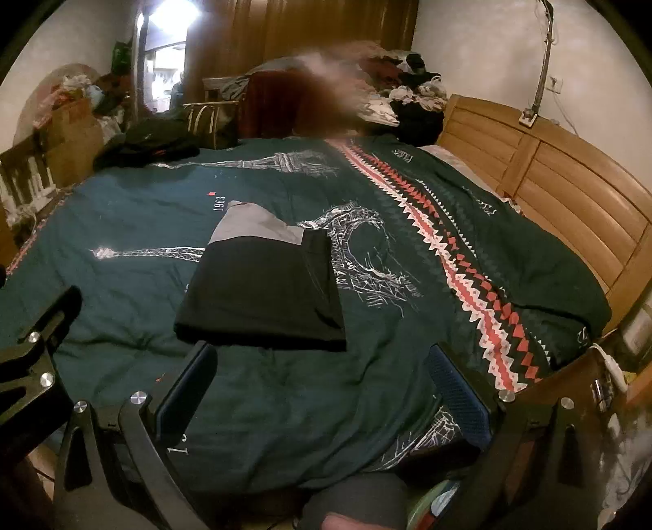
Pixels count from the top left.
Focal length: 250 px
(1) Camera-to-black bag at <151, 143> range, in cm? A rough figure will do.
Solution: 77 centimeters
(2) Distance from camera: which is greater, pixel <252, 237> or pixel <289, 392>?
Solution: Pixel <252, 237>
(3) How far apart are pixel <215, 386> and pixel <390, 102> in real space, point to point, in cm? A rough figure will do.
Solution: 167 centimeters
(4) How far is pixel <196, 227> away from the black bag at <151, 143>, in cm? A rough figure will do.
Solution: 66 centimeters
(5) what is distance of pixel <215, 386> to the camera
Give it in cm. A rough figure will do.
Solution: 29 centimeters
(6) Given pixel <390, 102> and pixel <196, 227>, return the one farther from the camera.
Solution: Pixel <390, 102>
